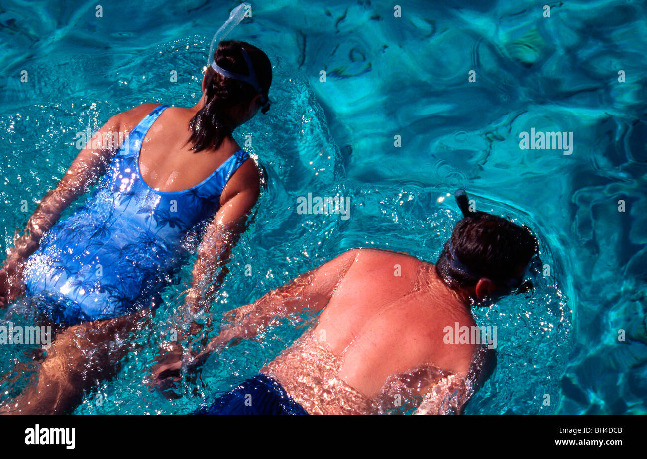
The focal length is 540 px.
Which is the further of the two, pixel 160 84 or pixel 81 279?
pixel 160 84

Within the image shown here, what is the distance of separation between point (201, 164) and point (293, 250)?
1.08m

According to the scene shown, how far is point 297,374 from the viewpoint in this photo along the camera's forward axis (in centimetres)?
267

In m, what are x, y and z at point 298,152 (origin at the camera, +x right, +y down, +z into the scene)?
(-0.21, -0.63, 4.41)

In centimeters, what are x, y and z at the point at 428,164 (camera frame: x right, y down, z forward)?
(90, -56, 461)

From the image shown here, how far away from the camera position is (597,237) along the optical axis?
425 cm

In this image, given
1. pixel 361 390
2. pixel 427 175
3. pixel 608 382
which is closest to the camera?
pixel 361 390

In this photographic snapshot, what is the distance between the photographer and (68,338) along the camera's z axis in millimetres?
2867

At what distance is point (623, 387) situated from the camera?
3734 millimetres

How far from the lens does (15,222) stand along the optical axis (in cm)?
358

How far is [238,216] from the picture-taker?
10.6 ft

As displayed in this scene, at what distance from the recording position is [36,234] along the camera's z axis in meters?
3.14

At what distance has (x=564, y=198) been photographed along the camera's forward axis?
4449 mm

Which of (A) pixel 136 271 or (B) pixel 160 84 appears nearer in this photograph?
(A) pixel 136 271

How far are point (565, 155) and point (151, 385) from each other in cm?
376

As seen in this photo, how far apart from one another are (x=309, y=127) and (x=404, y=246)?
1304 millimetres

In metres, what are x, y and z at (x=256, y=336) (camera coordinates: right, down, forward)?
(-0.39, 0.61, 3.08)

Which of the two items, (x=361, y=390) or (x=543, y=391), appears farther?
(x=543, y=391)

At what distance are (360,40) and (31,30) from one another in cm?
315

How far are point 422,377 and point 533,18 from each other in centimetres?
400

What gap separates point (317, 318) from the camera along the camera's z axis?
2.99m

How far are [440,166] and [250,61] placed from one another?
2.07m

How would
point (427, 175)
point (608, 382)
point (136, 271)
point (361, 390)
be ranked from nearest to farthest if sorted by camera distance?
point (361, 390), point (136, 271), point (608, 382), point (427, 175)
